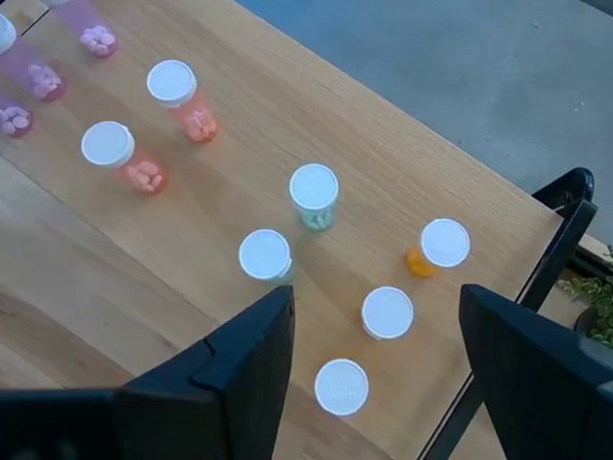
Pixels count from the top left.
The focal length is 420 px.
As far as I can tell, point (377, 137) is 11.6 inches from the camera.
As far as I can tell, the white-capped medicine bottles located at (313, 188) are 8.9 inches from the camera.
As far as I can tell, point (397, 68) is 55.4 inches from the camera.
As far as I can tell, point (106, 297) is 16.8 inches from the camera.
